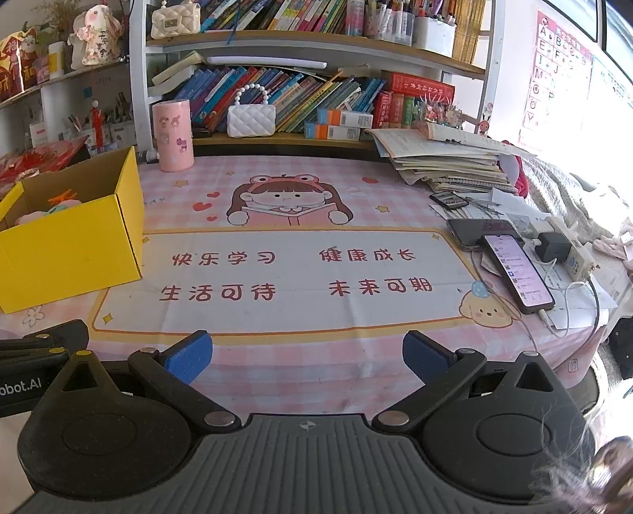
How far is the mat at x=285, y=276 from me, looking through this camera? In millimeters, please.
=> Approx. 353 millimeters.
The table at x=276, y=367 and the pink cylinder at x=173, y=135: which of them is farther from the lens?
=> The pink cylinder.
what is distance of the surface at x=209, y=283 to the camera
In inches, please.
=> Approx. 13.1 inches.
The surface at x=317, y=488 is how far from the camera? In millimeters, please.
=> Approx. 38 millimeters.
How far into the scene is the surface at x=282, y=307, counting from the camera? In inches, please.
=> Approx. 12.4 inches.
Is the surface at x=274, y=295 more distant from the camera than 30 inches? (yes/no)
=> No.
